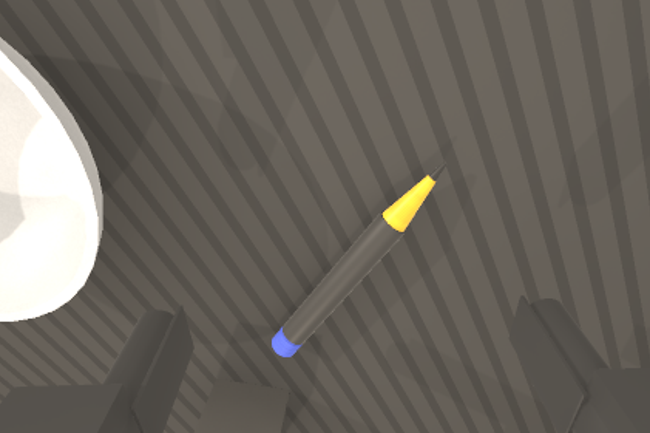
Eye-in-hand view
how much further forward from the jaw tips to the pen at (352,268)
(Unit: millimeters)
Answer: 21 mm
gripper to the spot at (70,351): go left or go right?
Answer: left
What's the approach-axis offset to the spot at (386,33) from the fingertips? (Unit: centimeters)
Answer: 3.0 cm
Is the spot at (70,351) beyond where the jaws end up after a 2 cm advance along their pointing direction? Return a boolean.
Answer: true
